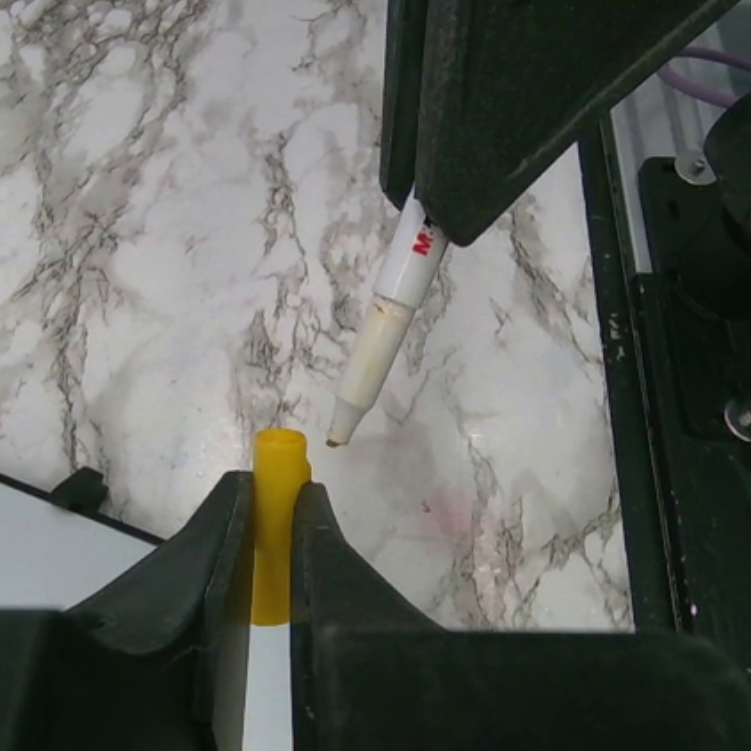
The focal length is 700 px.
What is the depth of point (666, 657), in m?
0.03
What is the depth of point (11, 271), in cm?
44.2
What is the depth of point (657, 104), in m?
0.50
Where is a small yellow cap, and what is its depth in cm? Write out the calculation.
Position in the image: (282, 483)
Endpoints: (280, 623), (282, 428)
Size in the image = √((282 − 280)² + (623 − 428)²) = 195 px
Physical size ≈ 4.2 cm
Depth = focal length × physical size ÷ size in the image = 700 × 4.2 ÷ 195 = 15.1 cm
